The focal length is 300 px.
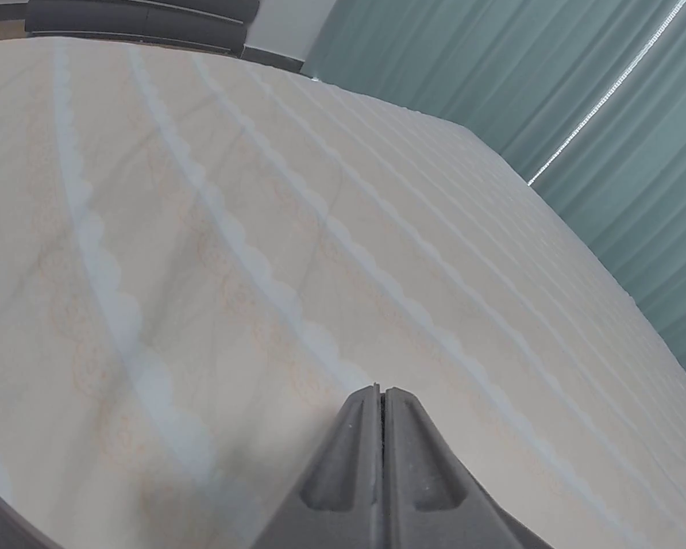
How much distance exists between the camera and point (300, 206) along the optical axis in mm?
220

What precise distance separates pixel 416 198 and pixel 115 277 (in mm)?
291

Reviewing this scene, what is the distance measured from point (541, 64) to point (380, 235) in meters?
1.396

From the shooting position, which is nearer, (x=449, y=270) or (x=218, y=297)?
(x=218, y=297)

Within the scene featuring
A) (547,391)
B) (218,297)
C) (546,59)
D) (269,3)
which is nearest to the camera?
(218,297)

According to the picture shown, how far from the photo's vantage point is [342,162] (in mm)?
296

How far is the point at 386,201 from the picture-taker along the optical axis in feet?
0.945

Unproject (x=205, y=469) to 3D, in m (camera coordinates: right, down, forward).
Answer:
(-0.052, 0.073, 0.098)

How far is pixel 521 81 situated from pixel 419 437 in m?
1.527

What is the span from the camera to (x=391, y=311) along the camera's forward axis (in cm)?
19.5

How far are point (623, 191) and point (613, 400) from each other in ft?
3.818

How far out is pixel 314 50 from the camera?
5.573ft

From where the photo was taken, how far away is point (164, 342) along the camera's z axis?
119 mm

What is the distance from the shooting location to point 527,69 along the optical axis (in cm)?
98.4

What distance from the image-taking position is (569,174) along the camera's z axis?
3.349 ft

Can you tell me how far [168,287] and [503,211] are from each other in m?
0.537

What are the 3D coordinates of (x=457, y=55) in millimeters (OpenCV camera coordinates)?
(546, -1081, 1162)

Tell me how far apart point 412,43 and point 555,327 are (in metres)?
1.639

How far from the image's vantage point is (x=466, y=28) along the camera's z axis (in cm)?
108.1

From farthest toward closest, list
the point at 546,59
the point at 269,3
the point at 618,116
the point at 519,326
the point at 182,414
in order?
the point at 269,3 > the point at 546,59 > the point at 618,116 > the point at 519,326 > the point at 182,414

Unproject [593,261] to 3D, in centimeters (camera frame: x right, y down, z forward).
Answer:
(77.9, -2.1, 73.7)

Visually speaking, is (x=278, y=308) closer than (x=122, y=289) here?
No

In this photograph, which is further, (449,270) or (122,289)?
(449,270)
